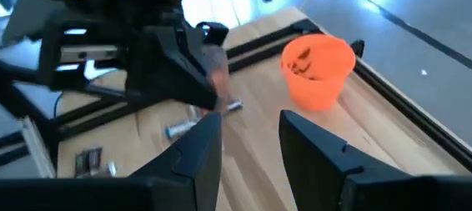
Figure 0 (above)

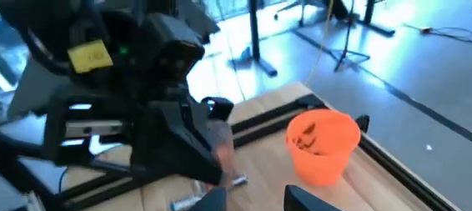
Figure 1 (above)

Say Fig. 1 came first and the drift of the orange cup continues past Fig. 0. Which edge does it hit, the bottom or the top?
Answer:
the top
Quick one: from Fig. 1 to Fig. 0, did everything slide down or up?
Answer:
up
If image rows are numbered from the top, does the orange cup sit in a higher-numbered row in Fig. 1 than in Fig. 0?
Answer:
yes
